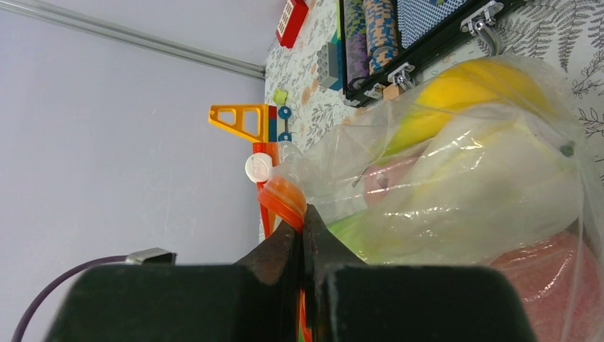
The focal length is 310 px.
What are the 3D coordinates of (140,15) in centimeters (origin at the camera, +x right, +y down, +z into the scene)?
(-40.6, -39.3, 75.3)

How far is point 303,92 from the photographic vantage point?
64.1cm

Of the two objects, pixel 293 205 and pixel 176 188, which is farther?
pixel 176 188

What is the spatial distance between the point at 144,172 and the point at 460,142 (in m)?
0.76

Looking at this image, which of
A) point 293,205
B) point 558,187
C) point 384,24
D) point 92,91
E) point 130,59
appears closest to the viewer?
point 293,205

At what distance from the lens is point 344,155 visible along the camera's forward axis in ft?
0.65

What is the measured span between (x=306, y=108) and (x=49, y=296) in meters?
0.65

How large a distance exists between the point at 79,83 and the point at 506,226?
2.958 ft

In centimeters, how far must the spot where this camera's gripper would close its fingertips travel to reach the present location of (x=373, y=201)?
5.2

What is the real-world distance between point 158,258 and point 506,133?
0.33 metres

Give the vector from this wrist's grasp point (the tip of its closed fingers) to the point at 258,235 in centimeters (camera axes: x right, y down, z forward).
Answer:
(-12.9, 15.2, 71.0)

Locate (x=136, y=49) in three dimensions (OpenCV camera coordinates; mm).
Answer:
(-450, -334, 816)

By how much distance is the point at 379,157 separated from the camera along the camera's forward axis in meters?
0.19

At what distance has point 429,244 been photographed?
0.17 meters

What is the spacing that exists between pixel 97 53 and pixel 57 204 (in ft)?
1.26

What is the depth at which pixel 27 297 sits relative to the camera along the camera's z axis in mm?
610

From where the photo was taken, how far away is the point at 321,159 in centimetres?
19.8

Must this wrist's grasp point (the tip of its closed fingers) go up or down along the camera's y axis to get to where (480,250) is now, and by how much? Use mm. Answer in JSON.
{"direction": "down", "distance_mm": 25}

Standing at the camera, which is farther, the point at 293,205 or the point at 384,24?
the point at 384,24

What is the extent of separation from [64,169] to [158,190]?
199 millimetres

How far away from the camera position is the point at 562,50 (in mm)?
233

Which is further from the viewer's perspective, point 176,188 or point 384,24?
point 176,188

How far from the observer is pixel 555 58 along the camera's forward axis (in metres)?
0.24

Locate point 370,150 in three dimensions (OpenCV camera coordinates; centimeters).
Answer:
(4.2, -1.5, 19.5)

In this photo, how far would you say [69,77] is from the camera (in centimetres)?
72.9

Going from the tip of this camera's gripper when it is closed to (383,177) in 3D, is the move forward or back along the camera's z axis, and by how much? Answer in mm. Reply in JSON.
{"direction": "forward", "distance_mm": 35}

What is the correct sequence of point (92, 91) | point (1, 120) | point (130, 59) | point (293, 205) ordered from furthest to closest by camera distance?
1. point (130, 59)
2. point (92, 91)
3. point (1, 120)
4. point (293, 205)
